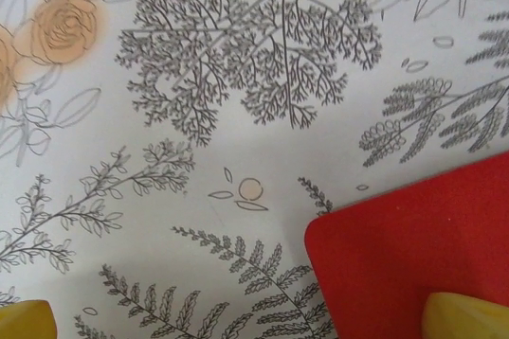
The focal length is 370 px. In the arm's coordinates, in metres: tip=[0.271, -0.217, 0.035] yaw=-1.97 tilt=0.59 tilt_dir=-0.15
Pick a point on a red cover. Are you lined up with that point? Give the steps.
Red cover: pixel (451, 232)
Going straight down, the gripper lands at: (248, 298)
Gap right in the picture ≈ 0.057 m
Gap up in the picture ≈ 0.020 m
Picture right, in the arm's axes = (cos(yaw), sin(yaw)) = (cos(-1.97), sin(-1.97)) = (-0.389, -0.921)
Picture up, in the arm's axes = (-sin(yaw), cos(yaw)) = (0.921, -0.389)
Move = gap right × picture right + gap up × picture up = 0.057 × (-0.389, -0.921) + 0.020 × (0.921, -0.389) = (-0.004, -0.060) m
Target = tip + move = (0.271, -0.217) + (-0.004, -0.060) = (0.267, -0.277) m
Length of the move = √((-0.004)² + (-0.060)²) = 0.060 m
Lined up (within 0.02 m)? 0.060 ≥ 0.02, so no
